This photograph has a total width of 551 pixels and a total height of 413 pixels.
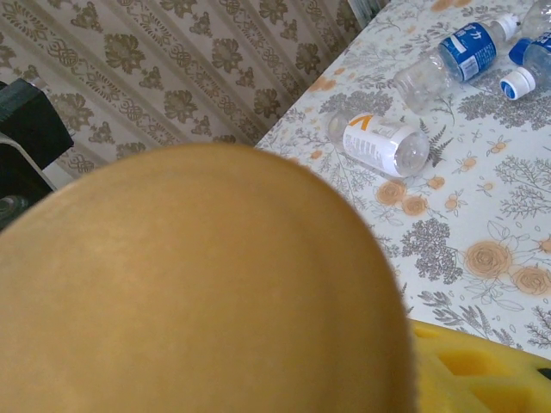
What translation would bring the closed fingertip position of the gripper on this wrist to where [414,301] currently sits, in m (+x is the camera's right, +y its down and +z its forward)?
(0.144, 0.066, 0.262)

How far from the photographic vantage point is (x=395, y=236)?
16.17 inches

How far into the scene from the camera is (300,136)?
64.4 cm

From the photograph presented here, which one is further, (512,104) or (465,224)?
(512,104)

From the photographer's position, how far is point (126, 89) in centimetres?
61.9

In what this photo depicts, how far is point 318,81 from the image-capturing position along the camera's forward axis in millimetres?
715

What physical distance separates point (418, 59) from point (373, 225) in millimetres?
317

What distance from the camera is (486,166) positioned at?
389mm

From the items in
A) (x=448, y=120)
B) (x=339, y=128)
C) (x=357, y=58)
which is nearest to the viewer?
(x=448, y=120)

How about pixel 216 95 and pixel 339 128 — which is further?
pixel 216 95

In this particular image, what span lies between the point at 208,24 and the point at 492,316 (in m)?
0.65

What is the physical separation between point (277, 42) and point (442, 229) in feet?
1.79

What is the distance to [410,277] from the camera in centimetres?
37.2

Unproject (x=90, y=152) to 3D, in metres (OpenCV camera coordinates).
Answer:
(-0.354, -0.101, 0.632)

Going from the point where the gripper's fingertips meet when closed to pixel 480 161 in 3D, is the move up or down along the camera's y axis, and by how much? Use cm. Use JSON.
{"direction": "up", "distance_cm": 8.9}

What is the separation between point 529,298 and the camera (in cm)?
29.8

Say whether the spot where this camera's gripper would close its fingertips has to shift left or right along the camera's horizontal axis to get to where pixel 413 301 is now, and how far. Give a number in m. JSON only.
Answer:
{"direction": "right", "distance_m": 0.143}

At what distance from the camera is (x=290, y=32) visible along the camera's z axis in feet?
2.39

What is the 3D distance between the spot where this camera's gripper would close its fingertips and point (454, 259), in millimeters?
321

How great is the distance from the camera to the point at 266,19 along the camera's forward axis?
0.69 meters

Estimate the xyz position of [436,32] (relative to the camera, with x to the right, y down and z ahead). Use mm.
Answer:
(272, -300, 573)

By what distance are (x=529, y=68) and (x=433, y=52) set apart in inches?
5.41

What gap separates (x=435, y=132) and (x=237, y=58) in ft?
1.42

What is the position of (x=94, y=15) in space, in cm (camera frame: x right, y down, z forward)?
(-30.5, -31.8, 55.1)

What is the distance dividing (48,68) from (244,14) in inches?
14.46

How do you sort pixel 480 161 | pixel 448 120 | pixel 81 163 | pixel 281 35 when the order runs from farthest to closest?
1. pixel 281 35
2. pixel 81 163
3. pixel 448 120
4. pixel 480 161

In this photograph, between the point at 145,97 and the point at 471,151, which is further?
the point at 145,97
